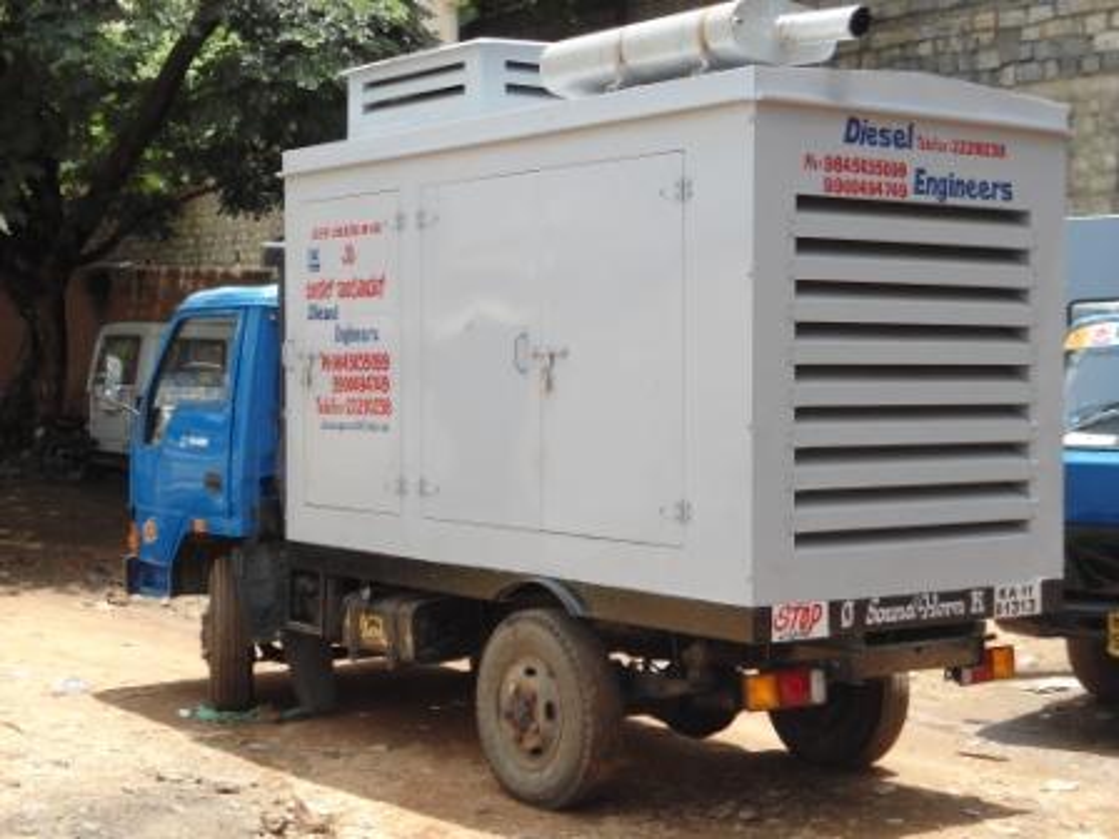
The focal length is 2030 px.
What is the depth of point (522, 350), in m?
7.861
